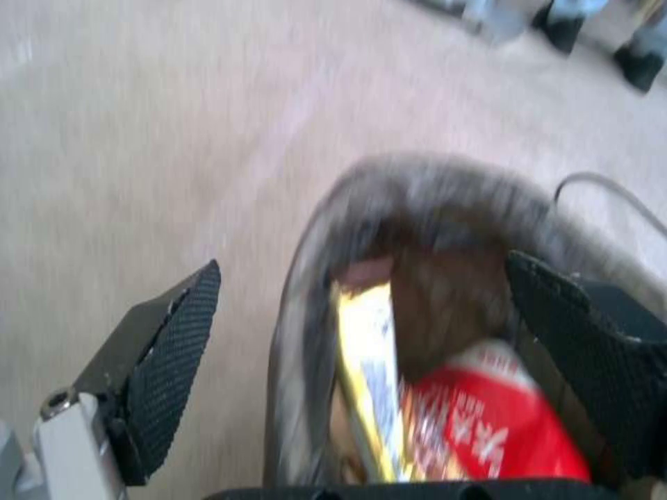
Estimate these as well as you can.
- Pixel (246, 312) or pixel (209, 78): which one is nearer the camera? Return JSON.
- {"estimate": "pixel (246, 312)"}
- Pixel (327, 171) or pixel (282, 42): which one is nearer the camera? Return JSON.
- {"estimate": "pixel (327, 171)"}
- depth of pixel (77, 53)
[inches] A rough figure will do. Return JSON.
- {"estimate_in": 17}
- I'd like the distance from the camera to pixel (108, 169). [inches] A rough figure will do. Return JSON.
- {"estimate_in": 15}
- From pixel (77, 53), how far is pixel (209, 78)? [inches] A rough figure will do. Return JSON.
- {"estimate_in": 6}
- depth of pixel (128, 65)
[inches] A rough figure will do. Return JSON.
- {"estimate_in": 18}
